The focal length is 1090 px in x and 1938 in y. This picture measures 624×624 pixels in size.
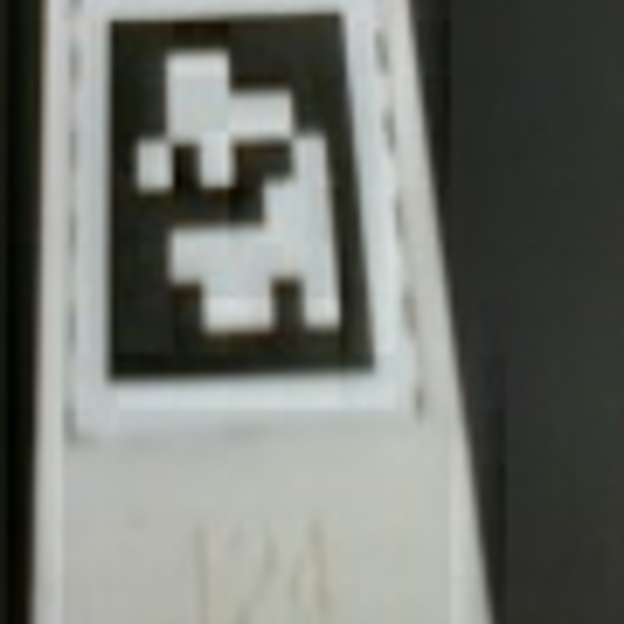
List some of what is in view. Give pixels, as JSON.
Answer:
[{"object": "black-and-white tag", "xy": [232, 176]}, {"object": "long white leg", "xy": [246, 558]}]

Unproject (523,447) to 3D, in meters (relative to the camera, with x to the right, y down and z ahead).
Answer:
(0.035, 0.012, 0.188)

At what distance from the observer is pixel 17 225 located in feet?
0.60

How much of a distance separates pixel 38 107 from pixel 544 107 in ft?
0.30

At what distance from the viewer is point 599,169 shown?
0.20m

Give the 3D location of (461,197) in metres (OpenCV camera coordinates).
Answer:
(0.026, -0.011, 0.197)

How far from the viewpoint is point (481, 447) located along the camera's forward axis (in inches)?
7.38

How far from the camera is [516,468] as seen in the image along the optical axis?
18.8cm

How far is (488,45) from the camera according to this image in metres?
0.20

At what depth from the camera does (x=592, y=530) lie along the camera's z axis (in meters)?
0.19

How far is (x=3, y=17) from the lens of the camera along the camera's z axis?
0.628 feet

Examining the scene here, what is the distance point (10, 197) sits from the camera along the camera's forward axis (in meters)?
0.18
